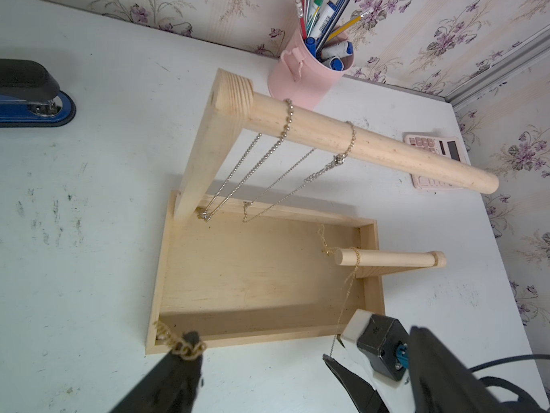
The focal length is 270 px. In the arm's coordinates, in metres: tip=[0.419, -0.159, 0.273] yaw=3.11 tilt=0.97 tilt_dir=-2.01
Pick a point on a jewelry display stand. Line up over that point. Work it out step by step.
Jewelry display stand: pixel (254, 273)
Spot straight below the gripper: (193, 318)
Error right in the image ≈ 0.067 m
Error up in the image ≈ 0.049 m
Image right, in the arm's axes = (cos(yaw), sin(yaw)) = (cos(3.11), sin(3.11)) = (-1.000, 0.032)
Image up, in the arm's axes = (-sin(yaw), cos(yaw)) = (-0.032, -1.000)
Move = error right × image right + error up × image up = 0.067 × (-1.000, 0.032) + 0.049 × (-0.032, -1.000) = (-0.069, -0.047) m
Target = tip + move = (0.419, -0.159) + (-0.069, -0.047) = (0.350, -0.206) m
Length of the move = √((-0.069)² + (-0.047)²) = 0.083 m
Lined up before the move (within 0.02 m)? 0.083 ≥ 0.02, so no
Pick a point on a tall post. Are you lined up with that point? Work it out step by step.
Tall post: pixel (204, 160)
Spot straight below the gripper: (193, 318)
Error right in the image ≈ -0.036 m (as if seen from straight overhead; perspective puts the point's pixel right of the landing spot)
Error up in the image ≈ 0.086 m
Image right, in the arm's axes = (cos(yaw), sin(yaw)) = (cos(3.11), sin(3.11)) = (-1.000, 0.032)
Image up, in the arm's axes = (-sin(yaw), cos(yaw)) = (-0.032, -1.000)
Move = error right × image right + error up × image up = -0.036 × (-1.000, 0.032) + 0.086 × (-0.032, -1.000) = (0.033, -0.087) m
Target = tip + move = (0.419, -0.159) + (0.033, -0.087) = (0.452, -0.246) m
Length of the move = √(0.033² + (-0.087)²) = 0.093 m
Lined up (within 0.02 m)? 0.093 ≥ 0.02, so no
